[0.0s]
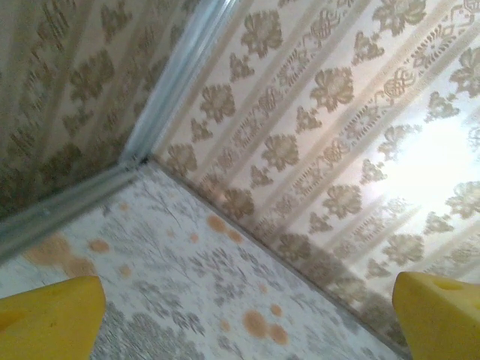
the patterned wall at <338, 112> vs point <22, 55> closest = point <22, 55>
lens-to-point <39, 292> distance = 7.9 cm
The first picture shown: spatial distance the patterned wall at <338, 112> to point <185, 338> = 39.2 cm
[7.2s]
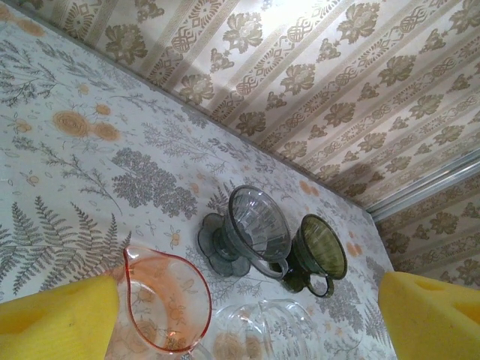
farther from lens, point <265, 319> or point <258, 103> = point <258, 103>
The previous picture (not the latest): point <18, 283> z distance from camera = 28.2 cm
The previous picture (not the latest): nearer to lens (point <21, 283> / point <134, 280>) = point <21, 283>
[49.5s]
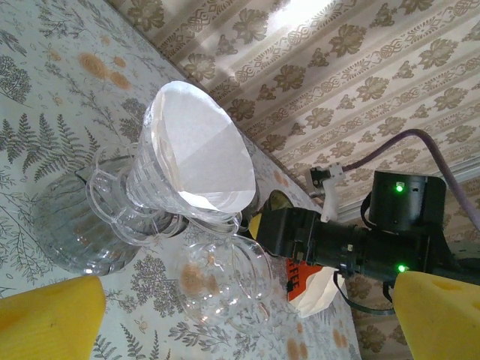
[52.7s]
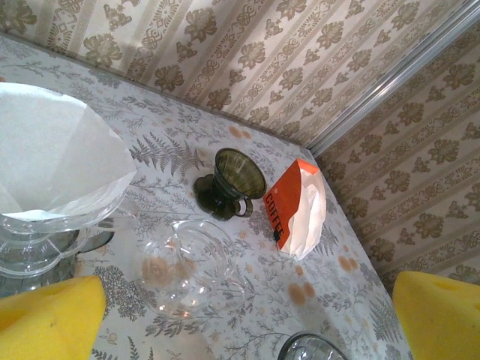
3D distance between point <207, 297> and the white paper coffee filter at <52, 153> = 27.2 cm
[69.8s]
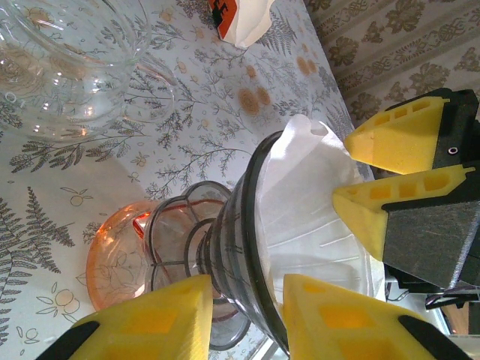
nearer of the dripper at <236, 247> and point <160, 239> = the dripper at <236, 247>
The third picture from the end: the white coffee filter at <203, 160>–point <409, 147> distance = 74.9 cm
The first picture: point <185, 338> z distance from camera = 33.8 cm
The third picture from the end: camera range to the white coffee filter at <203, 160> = 26.2 cm
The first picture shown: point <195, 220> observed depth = 49.9 cm
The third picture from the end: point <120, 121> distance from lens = 40.4 cm
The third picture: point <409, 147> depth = 81.1 cm
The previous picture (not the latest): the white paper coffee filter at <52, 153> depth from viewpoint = 22.5 cm
